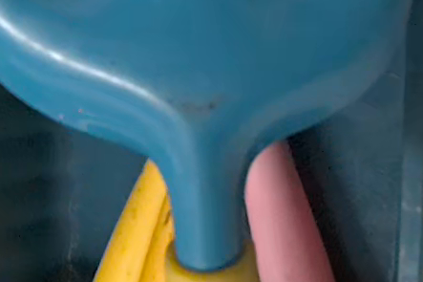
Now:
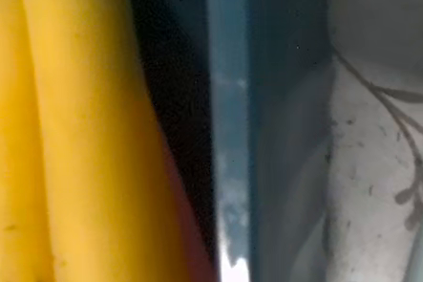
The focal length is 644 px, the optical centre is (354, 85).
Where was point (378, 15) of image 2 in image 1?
out of view
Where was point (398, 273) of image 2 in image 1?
out of view
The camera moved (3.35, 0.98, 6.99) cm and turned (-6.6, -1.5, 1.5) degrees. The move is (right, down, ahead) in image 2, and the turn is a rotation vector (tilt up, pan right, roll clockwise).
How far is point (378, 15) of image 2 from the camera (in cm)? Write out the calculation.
Same point in image 1: out of view, so can't triangulate
Depth ≈ 14.2 cm
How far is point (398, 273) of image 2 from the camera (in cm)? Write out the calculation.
Same point in image 1: out of view, so can't triangulate
Depth ≈ 15.2 cm
